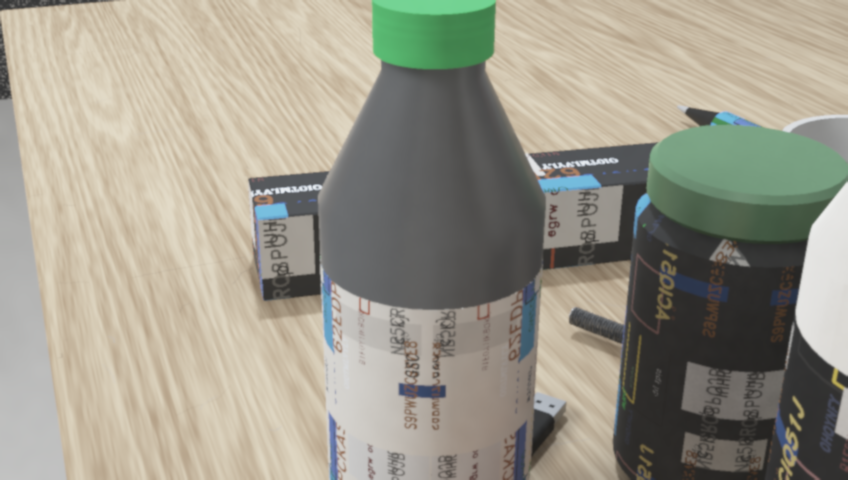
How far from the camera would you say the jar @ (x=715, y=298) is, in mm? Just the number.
317

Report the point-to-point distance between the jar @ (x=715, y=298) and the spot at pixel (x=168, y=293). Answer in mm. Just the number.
258

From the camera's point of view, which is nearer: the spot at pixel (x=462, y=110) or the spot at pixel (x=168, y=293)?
spot at pixel (x=462, y=110)

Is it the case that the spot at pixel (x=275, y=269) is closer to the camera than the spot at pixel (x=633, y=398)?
No.

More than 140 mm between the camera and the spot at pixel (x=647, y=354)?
Yes.

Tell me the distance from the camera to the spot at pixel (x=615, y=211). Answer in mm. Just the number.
501

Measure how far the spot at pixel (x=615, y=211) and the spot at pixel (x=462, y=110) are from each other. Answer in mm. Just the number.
250

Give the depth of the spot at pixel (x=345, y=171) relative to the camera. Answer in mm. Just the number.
275

